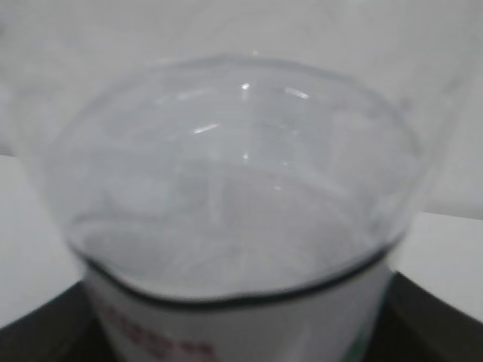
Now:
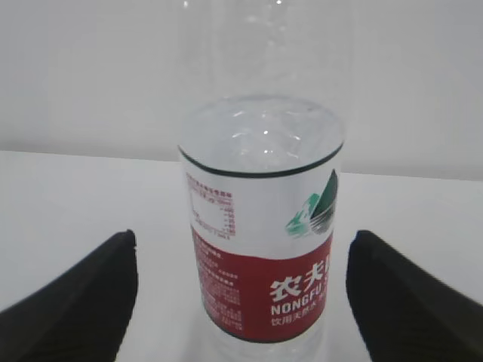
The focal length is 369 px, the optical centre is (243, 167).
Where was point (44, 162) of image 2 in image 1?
[20, 170]
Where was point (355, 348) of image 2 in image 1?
out of view
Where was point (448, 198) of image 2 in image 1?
[417, 234]
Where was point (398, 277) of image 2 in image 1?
on the gripper
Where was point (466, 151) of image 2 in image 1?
[437, 187]
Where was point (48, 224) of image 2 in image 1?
[22, 241]
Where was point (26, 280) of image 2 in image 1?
out of view
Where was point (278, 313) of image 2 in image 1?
out of view
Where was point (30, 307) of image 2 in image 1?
on the gripper
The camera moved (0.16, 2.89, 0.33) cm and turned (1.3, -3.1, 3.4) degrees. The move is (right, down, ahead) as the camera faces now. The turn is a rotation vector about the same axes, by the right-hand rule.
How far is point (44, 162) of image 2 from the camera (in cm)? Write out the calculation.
Match in image 1: (20, 170)
Lens distortion: small
With the camera's turn undone = (20, 170) rotated by (-1.3, 3.1, -3.4) degrees = (47, 190)
Shift in y = 190 - 162 = 28 px
Pixels from centre = 190 - 167 = 23 px
Depth = (focal length × move down - pixels from centre × move ahead) / shift = (369 × 2.89 - 23 × 0.33) / 28 = (1066.41 - 7.59) / 28 = 1058.82 / 28 = 37.8 cm
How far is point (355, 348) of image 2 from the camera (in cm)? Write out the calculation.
Match in image 1: out of view, so can't triangulate
Depth ≈ 19.6 cm
